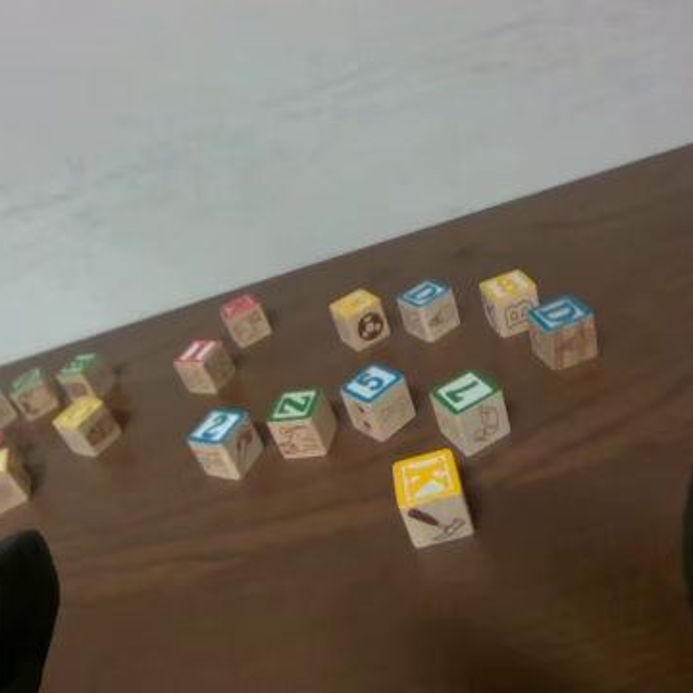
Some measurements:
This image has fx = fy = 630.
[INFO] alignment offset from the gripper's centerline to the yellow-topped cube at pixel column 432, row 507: 4 centimetres right, then 12 centimetres down
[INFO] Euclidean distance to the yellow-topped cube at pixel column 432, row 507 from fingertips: 20 centimetres
